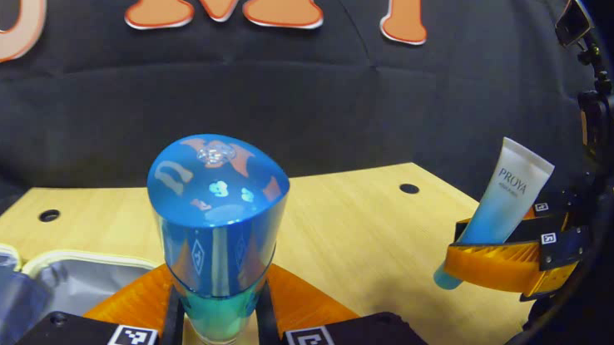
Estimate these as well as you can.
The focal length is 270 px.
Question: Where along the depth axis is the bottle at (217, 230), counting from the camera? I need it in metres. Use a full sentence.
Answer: The distance from the camera to the bottle at (217, 230) is 0.063 m.

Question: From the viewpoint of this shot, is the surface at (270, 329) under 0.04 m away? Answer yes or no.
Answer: No.

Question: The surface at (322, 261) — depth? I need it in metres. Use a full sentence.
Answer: The distance between the lens and the surface at (322, 261) is 0.432 m.

